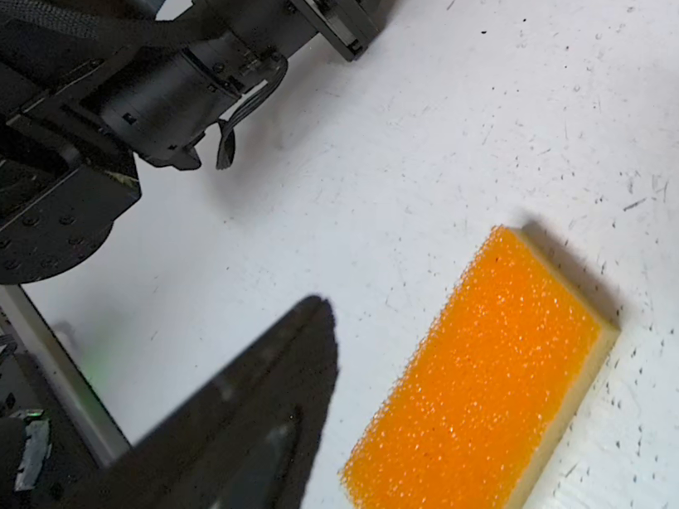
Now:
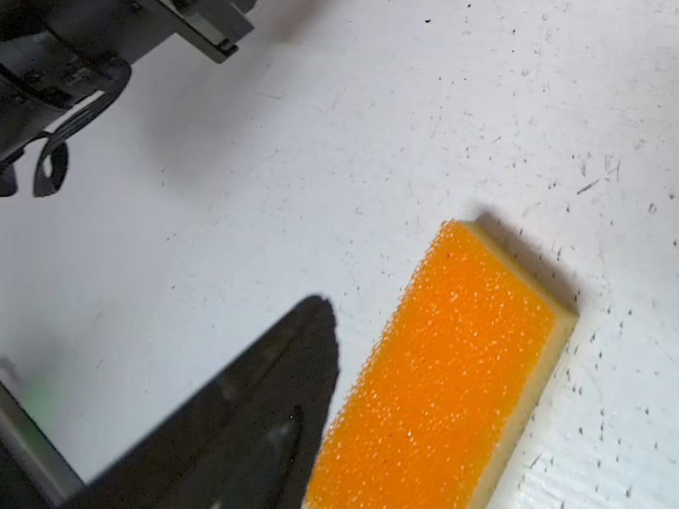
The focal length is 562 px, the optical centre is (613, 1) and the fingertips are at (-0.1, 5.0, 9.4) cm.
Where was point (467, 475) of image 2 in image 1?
[506, 476]
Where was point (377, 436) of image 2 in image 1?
[420, 429]
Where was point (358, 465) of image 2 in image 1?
[400, 455]
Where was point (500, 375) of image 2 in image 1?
[543, 381]
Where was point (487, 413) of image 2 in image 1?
[528, 416]
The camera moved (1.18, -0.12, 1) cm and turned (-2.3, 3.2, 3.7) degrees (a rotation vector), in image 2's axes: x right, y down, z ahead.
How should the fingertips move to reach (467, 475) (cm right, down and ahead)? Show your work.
In image 1: (506, 476)
Lens distortion: small
Without the rotation = (506, 476) rotated by (2.3, -3.2, -3.7) degrees = (507, 450)
Disparity in x = 507 - 467 = 40 px
Pixels from centre = 507 - 613 = -106 px
Depth = (focal length * move right - pixels from centre * move ahead) / disparity = (562 * 1.18 - (-106) * 1) / 40 = (663.16 - (-106)) / 40 = 769.16 / 40 = 19.2 cm
Right of the camera ≈ -5.0 cm
Down from the camera ≈ 15.2 cm
Offset = (right, down, depth) - fingertips = (-5.0, 15.2, 19.2) - (-0.1, 5.0, 9.4) = (-4.9, 10.2, 9.8) cm
Would the fingertips close on that exact spot? no
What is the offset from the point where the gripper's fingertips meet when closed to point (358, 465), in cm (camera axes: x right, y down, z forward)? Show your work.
In image 1: (400, 455)
Lens distortion: small
Without the rotation = (400, 455) rotated by (2.3, -3.2, -3.7) degrees = (400, 441)
Disparity in x = 400 - 358 = 42 px
Pixels from centre = 400 - 613 = -213 px
Depth = (focal length * move right - pixels from centre * move ahead) / disparity = (562 * 1.18 - (-213) * 1) / 42 = (663.16 - (-213)) / 42 = 876.16 / 42 = 20.9 cm
Right of the camera ≈ -9.5 cm
Down from the camera ≈ 16.2 cm
Offset = (right, down, depth) - fingertips = (-9.5, 16.2, 20.9) - (-0.1, 5.0, 9.4) = (-9.4, 11.2, 11.5) cm
Would the fingertips close on that exact spot? no
